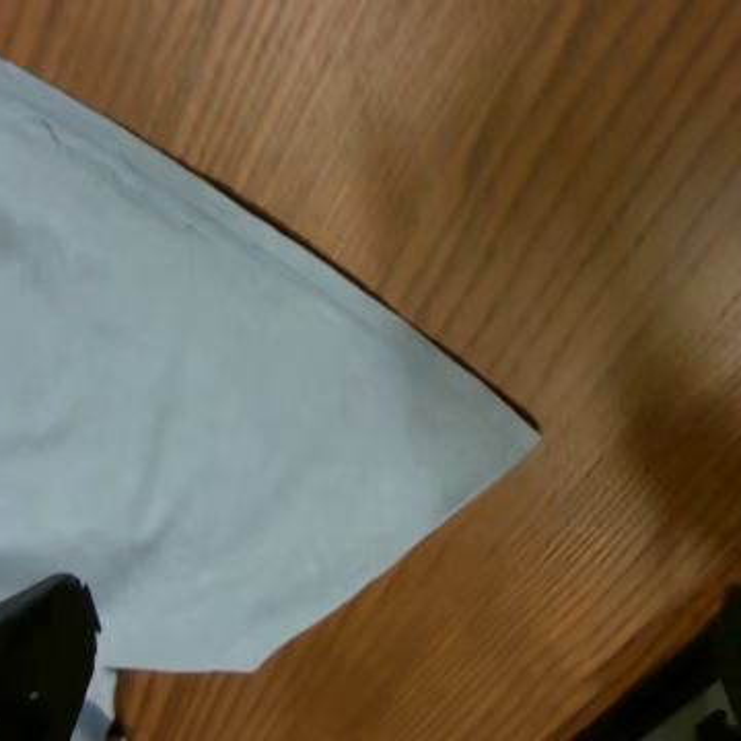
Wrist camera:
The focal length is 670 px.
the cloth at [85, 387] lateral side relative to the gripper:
left
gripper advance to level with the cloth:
166 mm
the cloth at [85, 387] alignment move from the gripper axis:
129 mm left, then 47 mm down
